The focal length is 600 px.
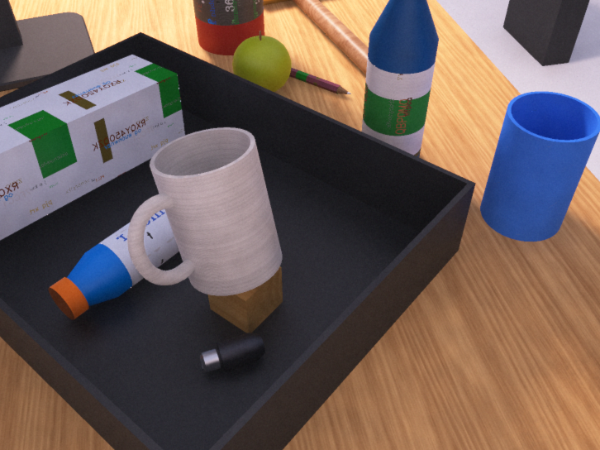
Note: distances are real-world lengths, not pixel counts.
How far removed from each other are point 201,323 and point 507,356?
22.9 centimetres

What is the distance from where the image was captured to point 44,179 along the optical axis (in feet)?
1.599

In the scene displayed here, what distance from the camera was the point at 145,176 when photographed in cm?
58.5

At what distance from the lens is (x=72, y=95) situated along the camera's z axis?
518 mm

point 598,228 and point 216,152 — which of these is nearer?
point 216,152

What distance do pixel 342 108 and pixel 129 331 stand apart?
0.352 metres

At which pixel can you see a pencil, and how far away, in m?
(317, 82), 0.699 m

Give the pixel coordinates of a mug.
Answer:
(211, 213)

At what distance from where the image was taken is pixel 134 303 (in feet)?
1.551

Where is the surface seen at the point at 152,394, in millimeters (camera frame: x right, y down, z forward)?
(-102, 117, 415)

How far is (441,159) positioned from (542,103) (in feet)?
0.405

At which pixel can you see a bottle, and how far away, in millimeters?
[401, 67], 506 millimeters

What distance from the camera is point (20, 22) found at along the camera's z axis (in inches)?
31.92

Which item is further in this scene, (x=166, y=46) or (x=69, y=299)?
(x=166, y=46)

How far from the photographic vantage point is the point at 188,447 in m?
0.388

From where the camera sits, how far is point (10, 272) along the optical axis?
0.496 m

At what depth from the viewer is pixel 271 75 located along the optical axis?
0.658 metres

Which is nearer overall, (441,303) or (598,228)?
(441,303)

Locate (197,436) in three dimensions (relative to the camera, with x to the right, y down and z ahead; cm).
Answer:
(-6.7, 13.8, 39.3)

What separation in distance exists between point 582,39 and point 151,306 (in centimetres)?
228.8
